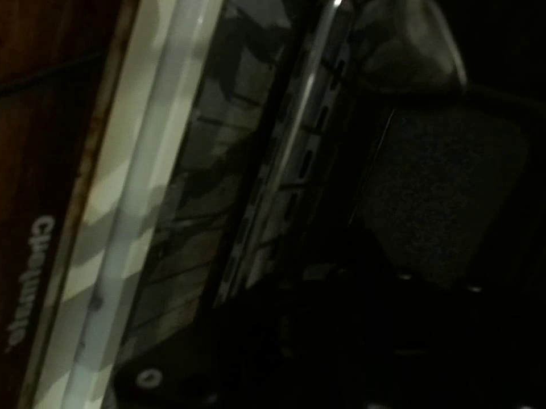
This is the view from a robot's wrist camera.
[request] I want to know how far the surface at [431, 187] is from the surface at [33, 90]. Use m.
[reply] around 0.253 m
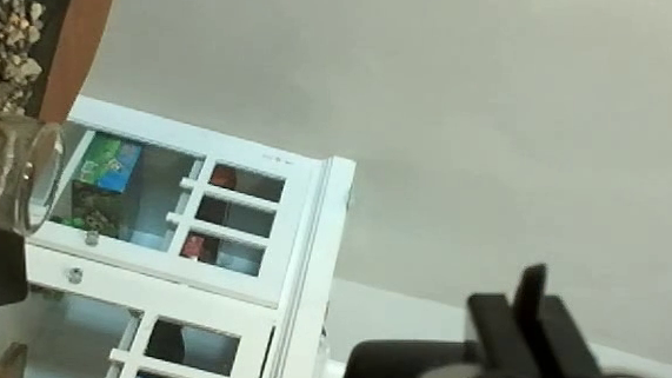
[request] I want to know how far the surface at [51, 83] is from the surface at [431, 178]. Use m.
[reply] around 2.086 m
